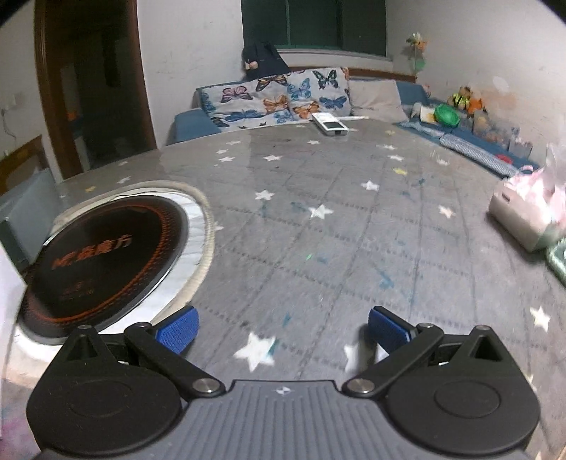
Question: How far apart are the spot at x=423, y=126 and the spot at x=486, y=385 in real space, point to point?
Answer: 237.7 cm.

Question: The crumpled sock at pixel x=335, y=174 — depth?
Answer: No crumpled sock in view.

